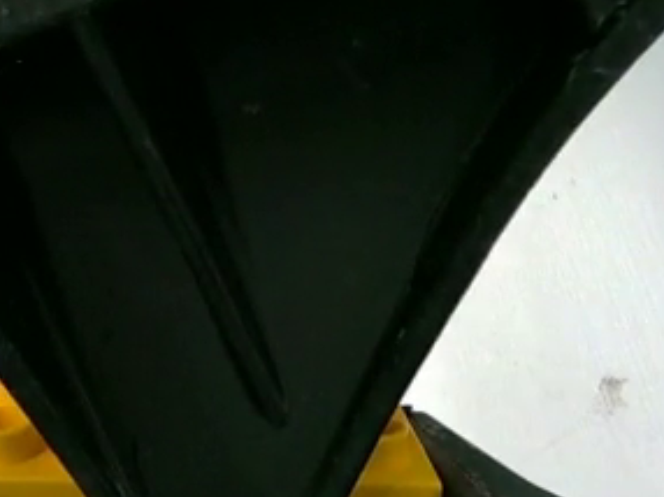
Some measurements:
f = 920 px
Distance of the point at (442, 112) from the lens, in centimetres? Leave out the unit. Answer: 8.8
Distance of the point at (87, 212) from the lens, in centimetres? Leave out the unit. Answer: 8.8
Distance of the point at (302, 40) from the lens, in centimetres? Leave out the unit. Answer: 8.5
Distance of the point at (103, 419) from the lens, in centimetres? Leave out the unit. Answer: 9.6
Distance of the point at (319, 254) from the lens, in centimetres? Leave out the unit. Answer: 9.2
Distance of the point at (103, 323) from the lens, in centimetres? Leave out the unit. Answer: 9.2
